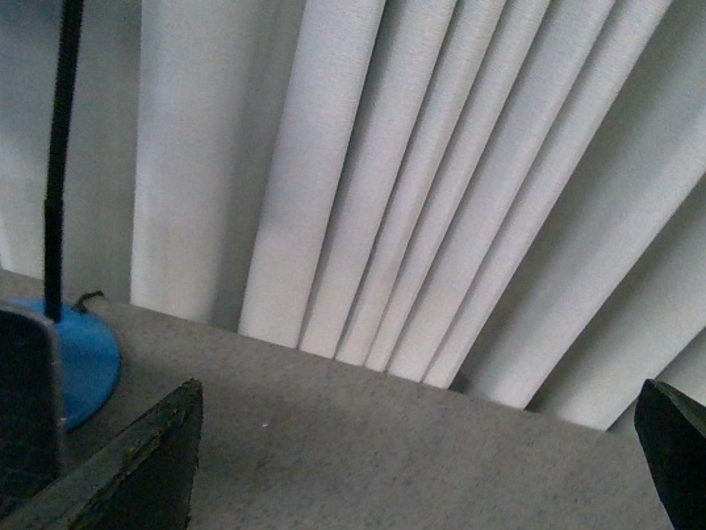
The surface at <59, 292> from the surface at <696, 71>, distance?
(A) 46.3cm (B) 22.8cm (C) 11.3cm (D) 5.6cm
A
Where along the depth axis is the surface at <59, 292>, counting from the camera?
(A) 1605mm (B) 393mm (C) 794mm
B
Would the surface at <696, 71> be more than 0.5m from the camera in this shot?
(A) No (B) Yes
A
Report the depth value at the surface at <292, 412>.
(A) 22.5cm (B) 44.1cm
B
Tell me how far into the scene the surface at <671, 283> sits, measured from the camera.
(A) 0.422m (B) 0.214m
A
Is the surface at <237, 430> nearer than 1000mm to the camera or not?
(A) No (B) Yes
B
